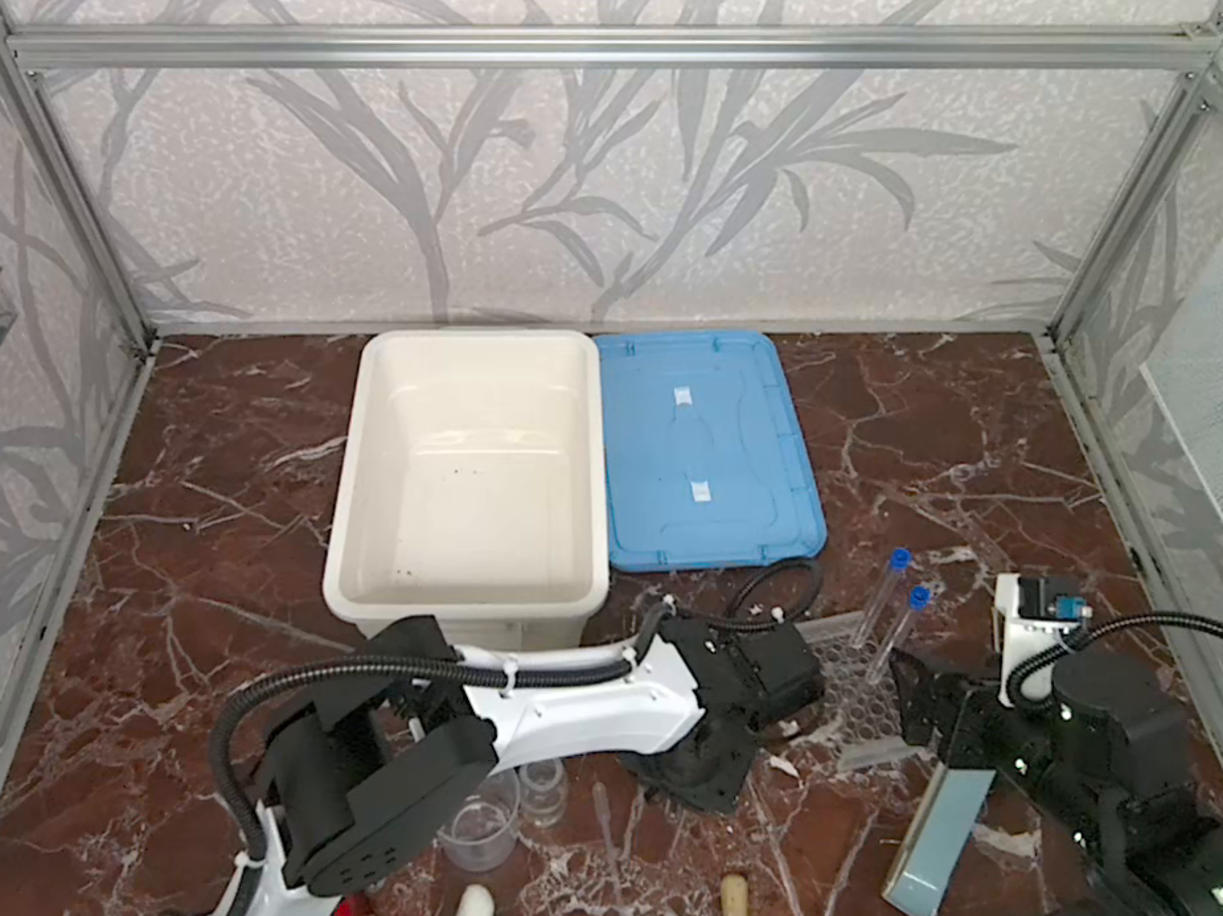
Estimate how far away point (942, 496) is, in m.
1.082
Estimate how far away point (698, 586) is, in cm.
100.6
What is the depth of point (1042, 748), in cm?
63.2
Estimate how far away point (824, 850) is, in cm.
84.0
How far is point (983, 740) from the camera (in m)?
0.679
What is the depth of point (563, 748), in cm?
56.7
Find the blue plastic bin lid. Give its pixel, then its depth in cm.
(730, 483), 108.0 cm
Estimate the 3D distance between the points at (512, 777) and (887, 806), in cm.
34.3
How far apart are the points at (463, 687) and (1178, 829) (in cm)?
42.7
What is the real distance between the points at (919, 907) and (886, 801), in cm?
9.7
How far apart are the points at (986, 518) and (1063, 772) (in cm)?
49.1
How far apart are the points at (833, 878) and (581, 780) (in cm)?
22.8
